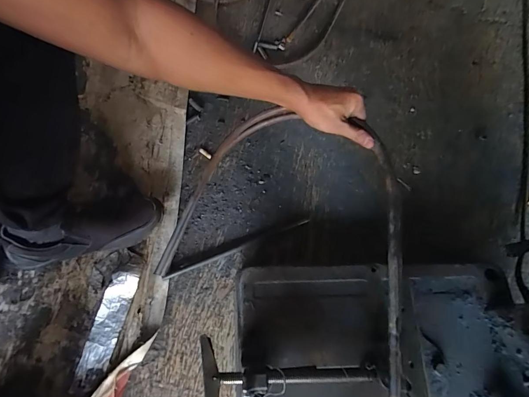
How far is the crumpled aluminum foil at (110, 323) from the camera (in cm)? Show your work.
Opposite edges: (136, 252), (80, 396)
Actual span ≈ 26.5 cm
Span in the image = √((136 - 80)² + (396 - 252)²) = 155 px
Focal length ≈ 320 px
Distance from the camera = focal length × actual span / span in the image = 320 × 26.5 / 155 = 54.7 cm
